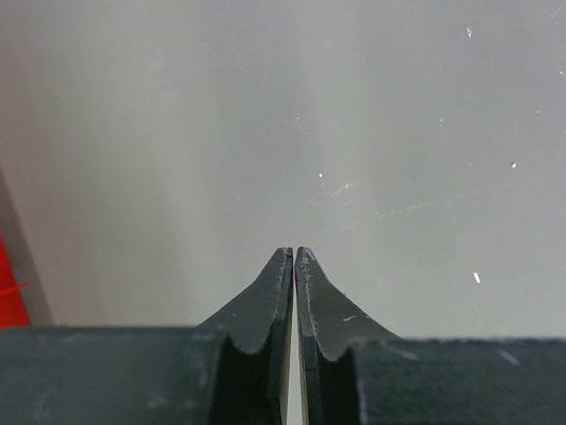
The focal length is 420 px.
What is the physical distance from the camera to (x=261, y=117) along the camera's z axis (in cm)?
30.7

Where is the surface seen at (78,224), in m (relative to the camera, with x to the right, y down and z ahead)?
(-0.151, 0.009, 0.308)

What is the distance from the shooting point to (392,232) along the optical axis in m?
0.313

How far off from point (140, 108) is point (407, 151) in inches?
7.90

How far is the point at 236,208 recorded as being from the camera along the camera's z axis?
1.016 ft

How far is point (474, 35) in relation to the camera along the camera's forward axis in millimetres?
307

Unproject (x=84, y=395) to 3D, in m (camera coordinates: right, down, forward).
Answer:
(-0.015, 0.014, 0.032)

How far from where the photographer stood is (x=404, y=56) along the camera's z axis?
0.307m

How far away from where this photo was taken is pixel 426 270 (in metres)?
0.314

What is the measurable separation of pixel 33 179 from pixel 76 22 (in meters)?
0.119

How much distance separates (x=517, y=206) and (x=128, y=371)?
0.340 metres

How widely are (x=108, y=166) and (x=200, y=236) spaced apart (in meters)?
0.085

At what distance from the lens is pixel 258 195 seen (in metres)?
0.309

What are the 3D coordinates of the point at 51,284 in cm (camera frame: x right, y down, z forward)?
(-17.1, 5.3, 30.9)

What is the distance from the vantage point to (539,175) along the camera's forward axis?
31.3 cm

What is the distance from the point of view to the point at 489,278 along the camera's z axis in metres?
0.316

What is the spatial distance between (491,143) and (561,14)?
11.2 centimetres

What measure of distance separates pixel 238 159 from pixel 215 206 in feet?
0.126
